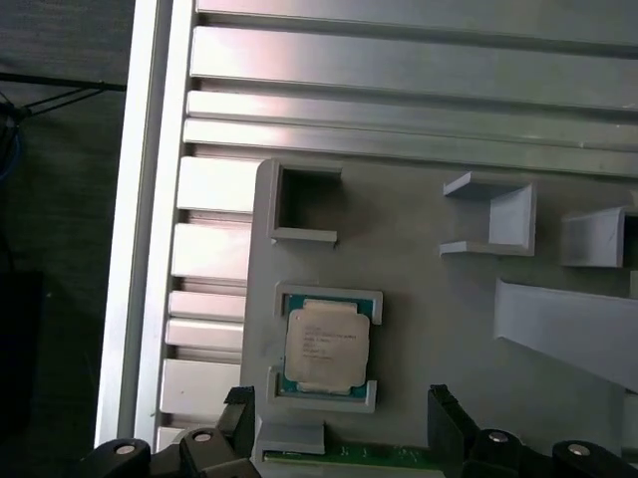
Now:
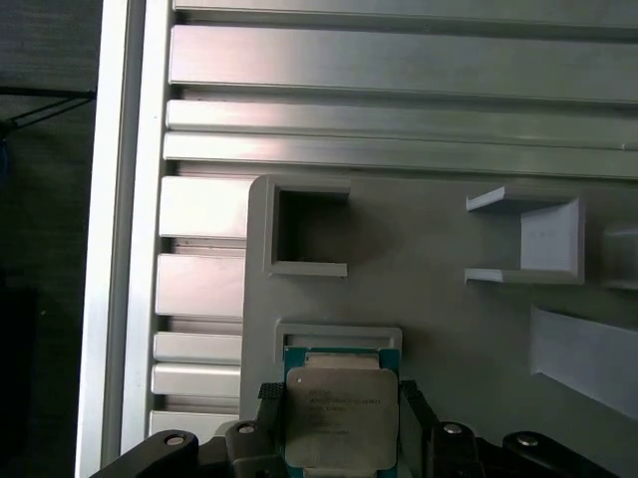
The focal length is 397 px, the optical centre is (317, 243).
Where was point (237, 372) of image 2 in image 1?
[241, 328]
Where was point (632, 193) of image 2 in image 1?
[587, 185]
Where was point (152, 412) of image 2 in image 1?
[165, 360]
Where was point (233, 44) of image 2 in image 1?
[247, 44]
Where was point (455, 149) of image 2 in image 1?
[436, 142]
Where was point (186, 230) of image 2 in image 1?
[201, 204]
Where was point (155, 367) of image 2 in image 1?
[169, 322]
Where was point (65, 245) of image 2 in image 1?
[72, 230]
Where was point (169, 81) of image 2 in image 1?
[190, 74]
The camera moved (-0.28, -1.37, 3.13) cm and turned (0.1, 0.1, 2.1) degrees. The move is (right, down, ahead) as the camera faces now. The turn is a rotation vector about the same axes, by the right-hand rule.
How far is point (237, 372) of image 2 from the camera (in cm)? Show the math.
Match in image 1: (241, 328)
Lens distortion: small
With the camera's turn undone = (241, 328) rotated by (-0.1, -0.1, -2.1) degrees = (243, 331)
Parallax in y = 331 - 372 = -41 px
Pixels from centre = 331 - 243 = 88 px
Depth = (focal length * move down - pixels from centre * move ahead) / parallax = (397 * (-1.37) - 88 * 3.13) / (-41) = (-543.89 - 275.44) / (-41) = -819.33 / (-41) = 20.0 cm
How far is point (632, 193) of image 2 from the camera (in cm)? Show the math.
Match in image 1: (587, 185)
Lens distortion: small
With the camera's turn undone = (587, 185) rotated by (-0.1, -0.1, -2.1) degrees = (584, 176)
Parallax in x = 584 - 632 = -48 px
Pixels from centre = 584 - 317 = 267 px
Depth = (focal length * move right - pixels from centre * move ahead) / parallax = (397 * (-0.28) - 267 * 3.13) / (-48) = (-111.16 - 835.71) / (-48) = -946.87 / (-48) = 19.7 cm
